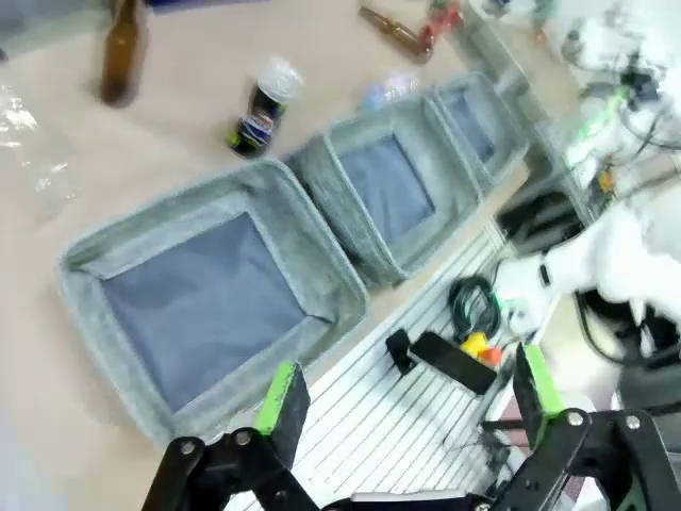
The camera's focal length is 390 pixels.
Q: Tell me the distance from the viewpoint to the surface at 314,462. I need it in mm.
A: 580 mm
Q: Which is further into the scene, the surface at 71,467 or the black can at 261,105?
A: The black can at 261,105
Q: Of the two, the surface at 464,400 and the surface at 565,449, which one is farther back?
A: The surface at 464,400
